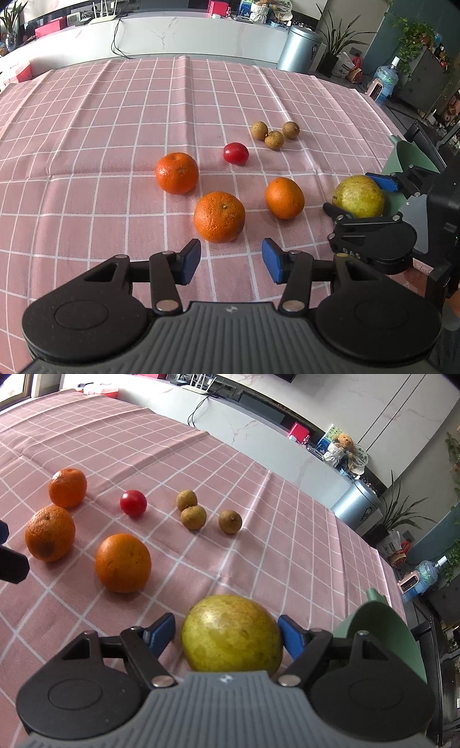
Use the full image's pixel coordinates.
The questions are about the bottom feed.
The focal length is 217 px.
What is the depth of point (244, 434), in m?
1.357
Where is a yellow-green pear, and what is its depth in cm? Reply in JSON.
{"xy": [233, 634], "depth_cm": 10.5}
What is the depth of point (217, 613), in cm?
11.3
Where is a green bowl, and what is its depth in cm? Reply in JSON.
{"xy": [382, 632], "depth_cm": 18.3}
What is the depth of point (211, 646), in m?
0.103
